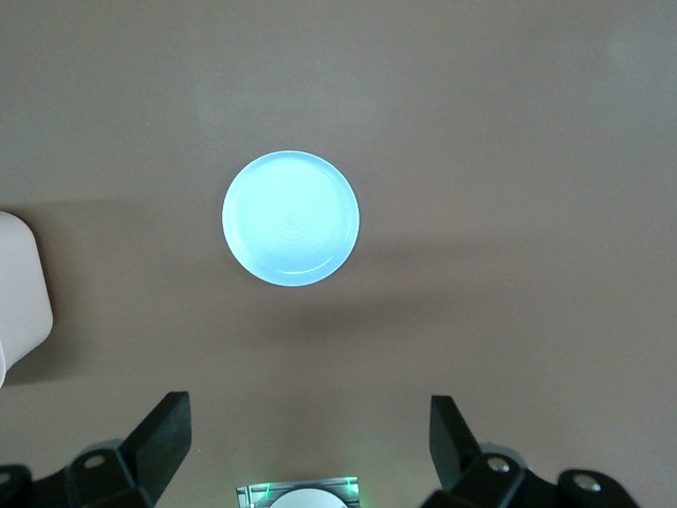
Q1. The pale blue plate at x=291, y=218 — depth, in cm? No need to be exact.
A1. It's about 57 cm away.

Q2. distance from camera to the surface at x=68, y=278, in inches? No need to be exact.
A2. Roughly 23 in from the viewpoint.

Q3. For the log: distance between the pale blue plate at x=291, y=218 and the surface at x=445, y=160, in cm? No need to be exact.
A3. Best guess: 23 cm.

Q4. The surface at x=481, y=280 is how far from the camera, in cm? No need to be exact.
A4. The depth is 61 cm.

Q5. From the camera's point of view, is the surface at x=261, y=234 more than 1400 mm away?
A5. nope

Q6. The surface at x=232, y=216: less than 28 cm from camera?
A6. nope

